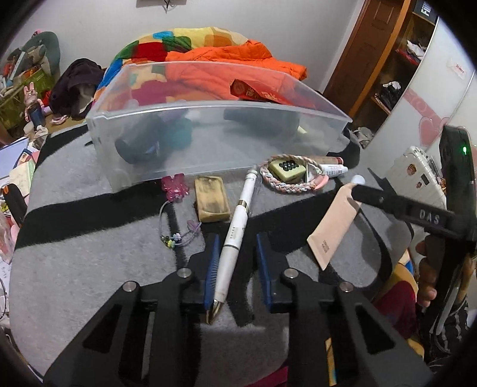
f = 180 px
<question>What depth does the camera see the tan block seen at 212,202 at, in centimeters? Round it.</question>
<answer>About 14 centimeters</answer>
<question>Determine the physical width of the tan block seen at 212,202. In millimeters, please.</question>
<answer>About 26 millimeters</answer>
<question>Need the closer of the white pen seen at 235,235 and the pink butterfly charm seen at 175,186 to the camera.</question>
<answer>The white pen</answer>
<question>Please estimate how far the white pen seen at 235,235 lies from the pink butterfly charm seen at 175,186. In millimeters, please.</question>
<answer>About 67 millimeters</answer>
